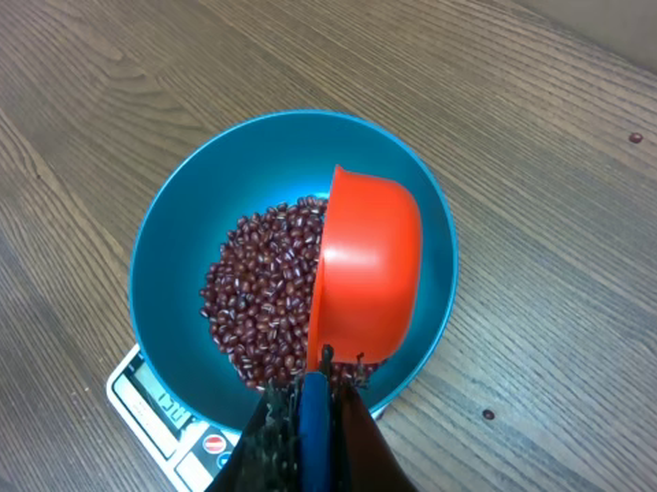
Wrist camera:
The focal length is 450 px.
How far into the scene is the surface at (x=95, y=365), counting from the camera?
~32.9 cm
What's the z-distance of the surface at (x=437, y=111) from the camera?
~34.6 cm
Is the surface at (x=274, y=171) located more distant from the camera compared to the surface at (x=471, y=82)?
no
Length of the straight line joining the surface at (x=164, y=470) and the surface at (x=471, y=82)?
~35.6 cm
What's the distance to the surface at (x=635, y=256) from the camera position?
~28.6 cm
